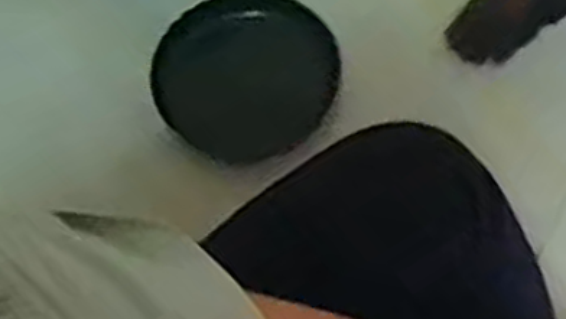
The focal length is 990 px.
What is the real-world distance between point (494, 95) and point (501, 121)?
0.025m

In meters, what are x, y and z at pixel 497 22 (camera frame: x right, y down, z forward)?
(0.191, -0.122, 0.865)

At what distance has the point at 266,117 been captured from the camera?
91.9cm

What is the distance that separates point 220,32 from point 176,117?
0.089 meters

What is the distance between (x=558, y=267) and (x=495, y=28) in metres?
0.225

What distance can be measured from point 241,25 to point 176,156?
138 mm

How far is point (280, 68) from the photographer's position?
0.898m

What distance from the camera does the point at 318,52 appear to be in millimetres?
893

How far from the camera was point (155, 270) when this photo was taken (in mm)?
424

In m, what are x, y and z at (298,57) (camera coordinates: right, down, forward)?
(0.014, -0.093, 0.895)

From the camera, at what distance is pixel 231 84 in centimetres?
90.5

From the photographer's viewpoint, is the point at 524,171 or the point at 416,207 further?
the point at 524,171

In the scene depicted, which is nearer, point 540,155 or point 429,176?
point 429,176

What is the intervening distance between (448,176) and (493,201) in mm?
34

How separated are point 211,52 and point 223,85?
32 mm

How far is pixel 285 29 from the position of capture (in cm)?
88.9

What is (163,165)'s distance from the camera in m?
0.919

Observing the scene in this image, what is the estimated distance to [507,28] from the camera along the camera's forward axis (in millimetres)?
870

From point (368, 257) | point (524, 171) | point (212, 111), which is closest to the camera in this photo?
point (368, 257)

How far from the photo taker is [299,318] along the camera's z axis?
1.542 ft

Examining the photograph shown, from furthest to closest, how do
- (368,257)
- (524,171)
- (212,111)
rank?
(212,111) > (524,171) > (368,257)

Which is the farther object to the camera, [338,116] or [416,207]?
[338,116]

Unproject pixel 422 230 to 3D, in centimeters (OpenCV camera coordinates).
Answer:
(8.9, 4.5, 62.6)
